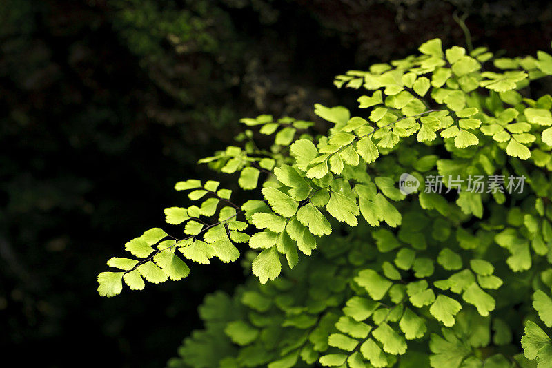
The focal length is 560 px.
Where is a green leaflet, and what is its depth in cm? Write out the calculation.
Position in the image: (373, 283)
Edge pixels: (359, 273), (386, 292)
Size in the image = √((386 − 359)² + (292 − 273)²) = 33 px
True size ≈ 1.4 cm
Depth = focal length × true size ÷ size in the image = 560 × 1.4 ÷ 33 = 23.8 cm
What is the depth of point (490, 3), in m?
0.285
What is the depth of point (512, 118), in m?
0.221
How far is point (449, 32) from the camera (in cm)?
29.2
